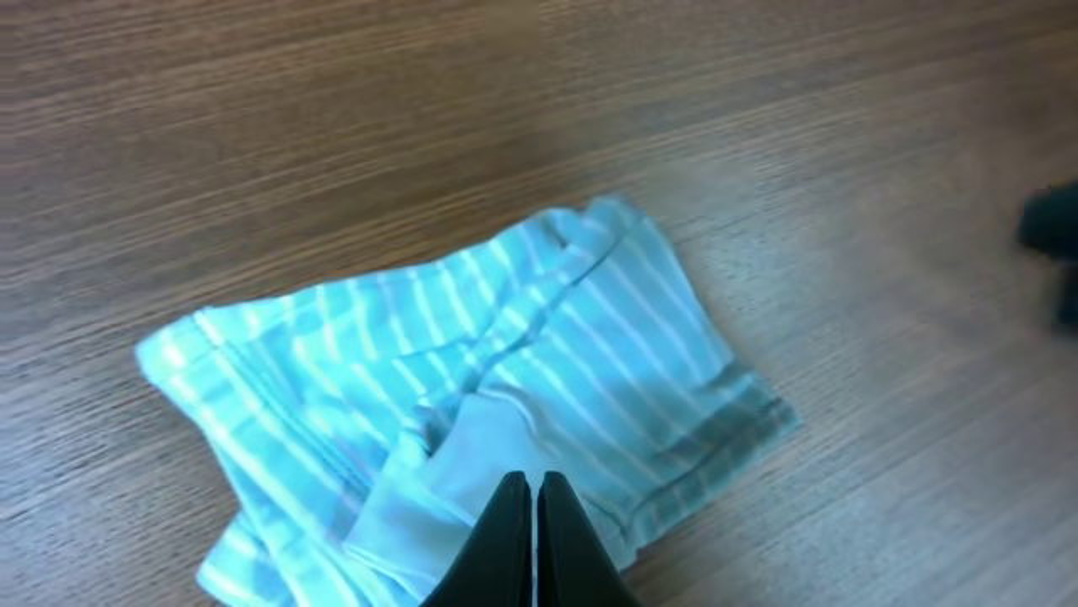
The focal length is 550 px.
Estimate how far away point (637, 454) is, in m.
0.180
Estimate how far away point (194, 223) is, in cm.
17.0
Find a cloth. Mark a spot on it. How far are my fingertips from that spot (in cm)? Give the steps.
Where the fingertips would meet: at (534, 498), depth: about 9.5 cm
Cloth: at (526, 354), depth: about 17.2 cm
Ahead = object depth - fingertip depth = 17.2 - 9.5 = 7.7 cm
Right of the fingertips: about -0.3 cm
Down from the fingertips: about -1.8 cm
Total distance = sqrt(ahead^2 + right^2 + down^2) = sqrt(7.7^2 + (-0.3)^2 + (-1.8)^2) = 7.9 cm
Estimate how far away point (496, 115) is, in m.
0.203
